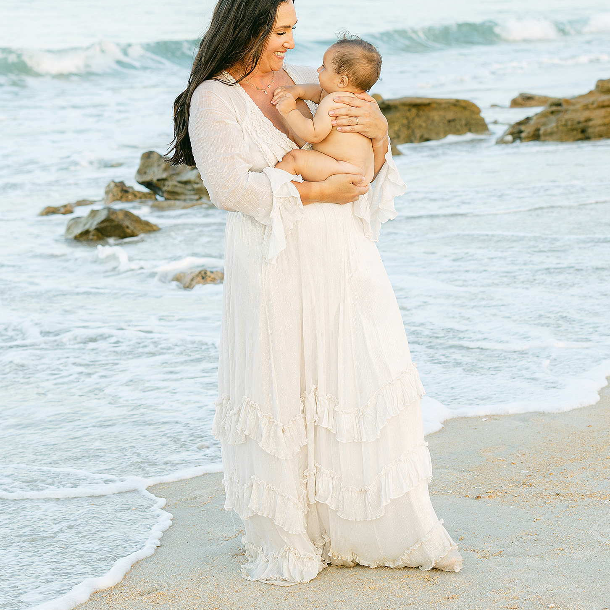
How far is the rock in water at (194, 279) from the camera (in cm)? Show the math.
Edge pixels: (172, 279), (223, 272)
Physical span ≈ 39.1 cm
Span in pixels = √((223 − 172)² + (279 − 272)²) = 51 px
Focal length ≈ 1070 px
Depth = focal length × physical span ÷ span in pixels = 1070 × 39.1 ÷ 51 = 820.3 cm
